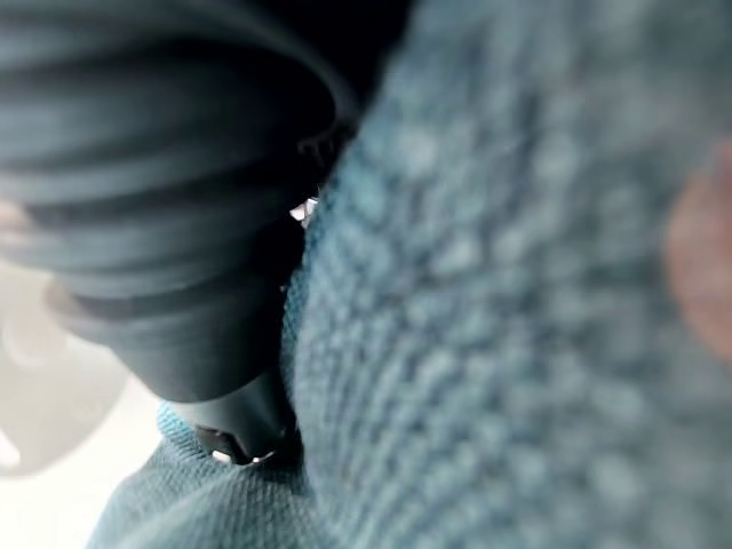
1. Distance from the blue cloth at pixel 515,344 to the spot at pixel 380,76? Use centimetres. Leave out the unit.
3.5
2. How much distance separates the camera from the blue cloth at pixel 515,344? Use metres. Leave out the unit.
0.039
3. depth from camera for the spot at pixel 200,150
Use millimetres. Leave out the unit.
38
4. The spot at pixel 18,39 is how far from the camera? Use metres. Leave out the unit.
0.035
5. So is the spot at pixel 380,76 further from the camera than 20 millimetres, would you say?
yes
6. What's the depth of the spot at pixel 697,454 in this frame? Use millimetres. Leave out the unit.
30
